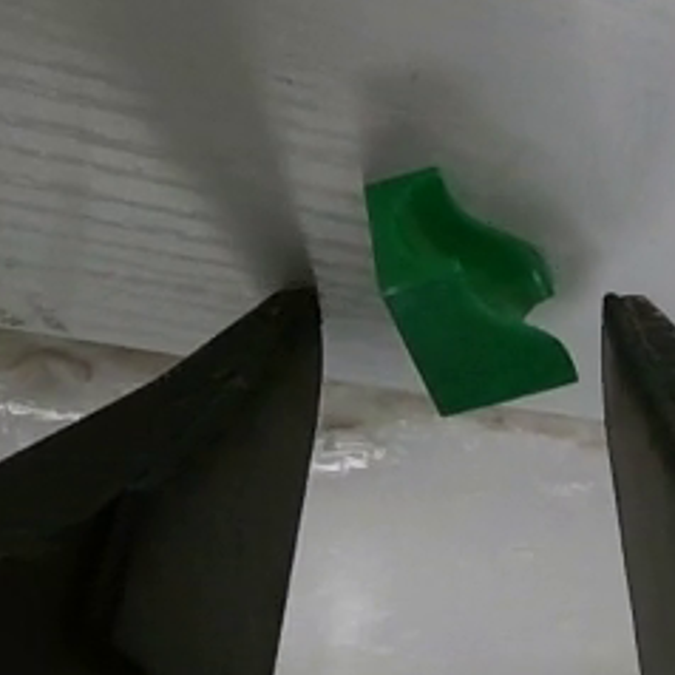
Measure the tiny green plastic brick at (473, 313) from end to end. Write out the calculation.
True size ≈ 3.2 cm
Edge pixels: (434, 169), (499, 405)
Size in pixels = √((499 - 434)² + (405 - 169)²) = 245 px
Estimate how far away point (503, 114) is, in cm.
12.8
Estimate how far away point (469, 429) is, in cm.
18.0
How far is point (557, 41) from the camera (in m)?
0.121
